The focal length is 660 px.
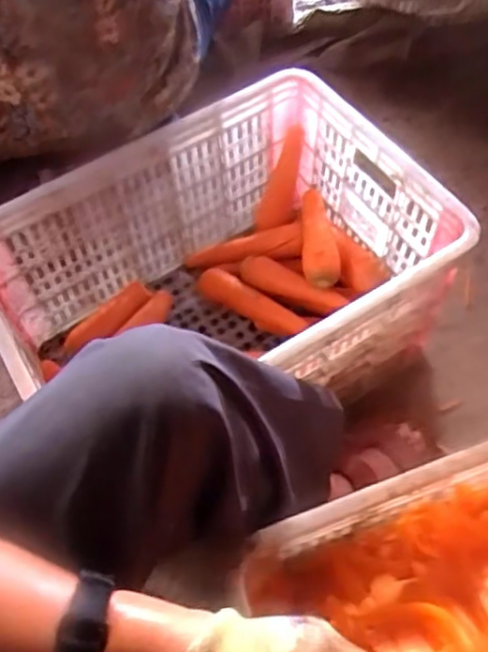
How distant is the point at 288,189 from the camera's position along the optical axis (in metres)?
1.021

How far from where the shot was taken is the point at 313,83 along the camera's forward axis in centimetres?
87.1

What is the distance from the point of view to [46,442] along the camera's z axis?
0.453 m

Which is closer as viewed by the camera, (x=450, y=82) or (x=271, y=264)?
(x=271, y=264)

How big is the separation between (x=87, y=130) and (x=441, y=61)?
807 mm

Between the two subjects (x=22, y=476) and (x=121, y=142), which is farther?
(x=121, y=142)

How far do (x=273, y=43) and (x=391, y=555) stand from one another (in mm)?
1019

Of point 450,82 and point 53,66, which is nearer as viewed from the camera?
point 53,66

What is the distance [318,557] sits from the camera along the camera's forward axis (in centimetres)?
68.1

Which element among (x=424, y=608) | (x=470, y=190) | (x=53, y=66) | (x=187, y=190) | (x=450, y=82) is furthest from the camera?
(x=450, y=82)

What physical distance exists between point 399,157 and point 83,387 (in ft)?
1.688

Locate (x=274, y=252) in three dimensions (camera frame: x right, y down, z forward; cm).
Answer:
(4.5, -10.7, 95.5)

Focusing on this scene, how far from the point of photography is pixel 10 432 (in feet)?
1.497

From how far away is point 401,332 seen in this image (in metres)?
0.847

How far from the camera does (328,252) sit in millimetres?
920

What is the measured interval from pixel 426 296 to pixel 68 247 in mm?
466

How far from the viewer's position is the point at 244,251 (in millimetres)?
1007

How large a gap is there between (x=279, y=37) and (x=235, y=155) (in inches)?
20.30

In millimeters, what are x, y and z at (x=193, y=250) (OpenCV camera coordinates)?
(-82, -123, 1053)

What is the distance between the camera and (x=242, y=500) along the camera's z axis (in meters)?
0.517

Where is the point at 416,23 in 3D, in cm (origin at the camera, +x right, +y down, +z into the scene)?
(36.3, -63.3, 133.7)

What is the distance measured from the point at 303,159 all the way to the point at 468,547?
0.584 m

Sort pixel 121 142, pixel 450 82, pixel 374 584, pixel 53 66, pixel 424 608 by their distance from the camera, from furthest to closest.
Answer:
1. pixel 450 82
2. pixel 121 142
3. pixel 53 66
4. pixel 374 584
5. pixel 424 608
